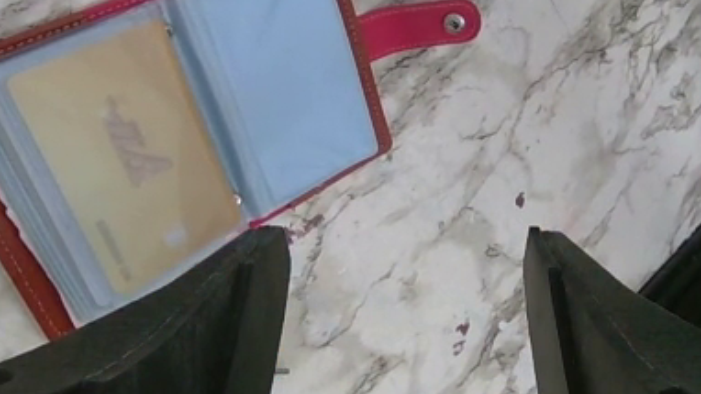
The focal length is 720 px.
- the tan-gold card near (111, 114) lateral offset from jaws: left 10.3 centimeters
- remaining end effector advance to the tan-gold card near (111, 114): 8.4 centimeters
